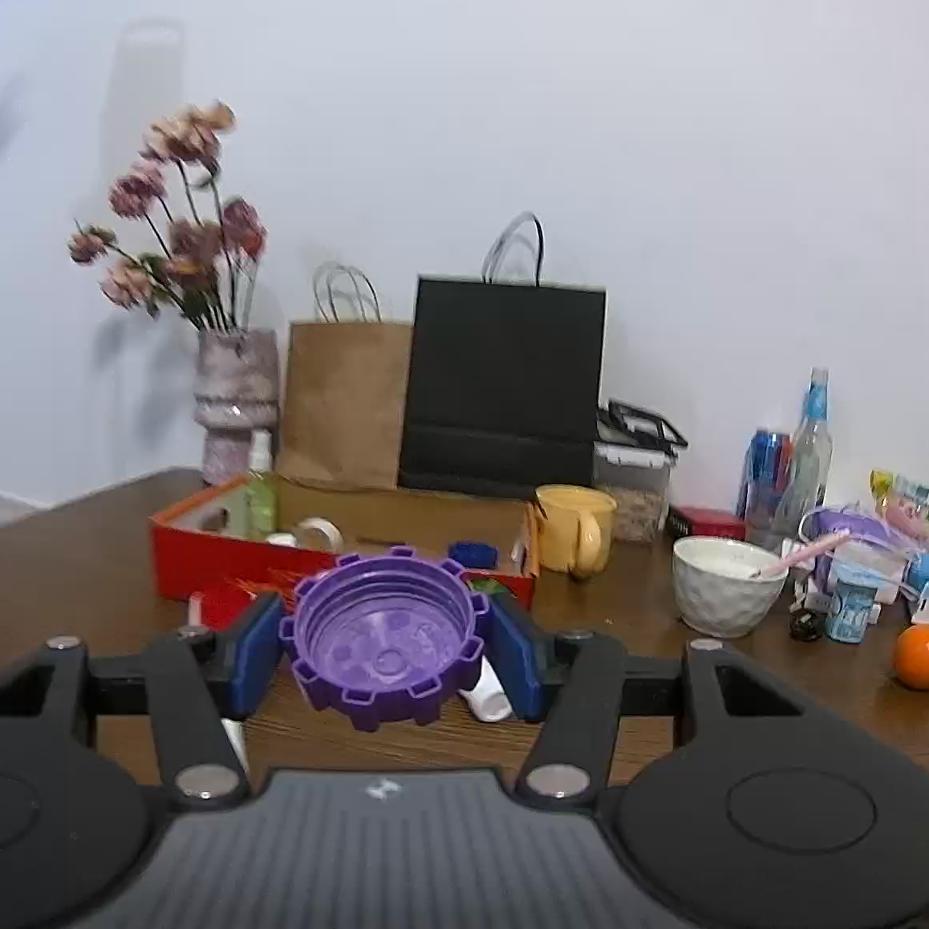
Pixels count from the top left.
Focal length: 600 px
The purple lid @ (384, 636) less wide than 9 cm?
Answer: yes
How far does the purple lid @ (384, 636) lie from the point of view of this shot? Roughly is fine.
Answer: about 0.13 m
